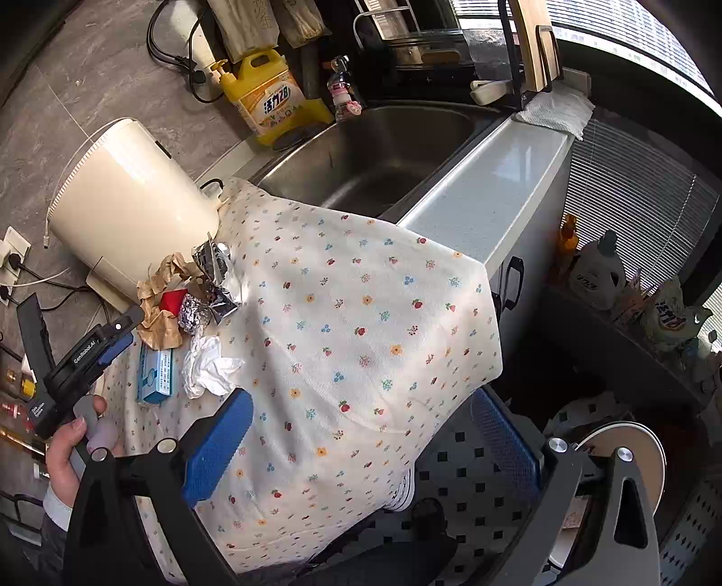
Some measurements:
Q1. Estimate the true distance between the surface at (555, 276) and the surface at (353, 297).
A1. 73.3 cm.

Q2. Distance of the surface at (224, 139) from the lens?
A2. 47.7 cm.

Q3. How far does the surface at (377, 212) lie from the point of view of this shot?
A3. 51.4 cm.

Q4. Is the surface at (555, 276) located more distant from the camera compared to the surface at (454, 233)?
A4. Yes.

